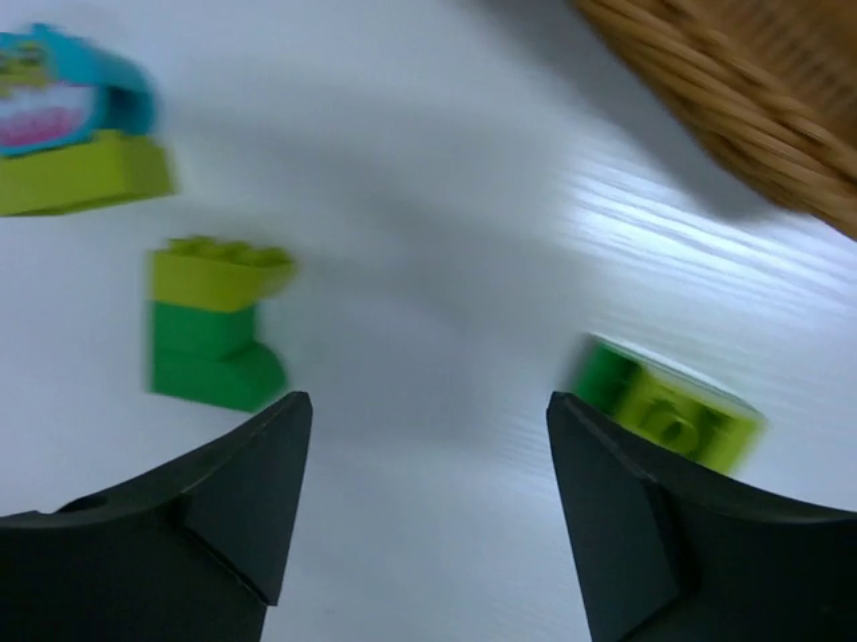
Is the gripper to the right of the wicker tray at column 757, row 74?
no
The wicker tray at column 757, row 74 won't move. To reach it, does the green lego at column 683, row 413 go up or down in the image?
up
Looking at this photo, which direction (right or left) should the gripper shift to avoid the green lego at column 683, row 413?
left
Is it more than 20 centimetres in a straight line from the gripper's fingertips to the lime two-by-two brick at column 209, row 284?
no
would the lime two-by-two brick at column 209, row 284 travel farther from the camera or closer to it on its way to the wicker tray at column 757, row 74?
closer
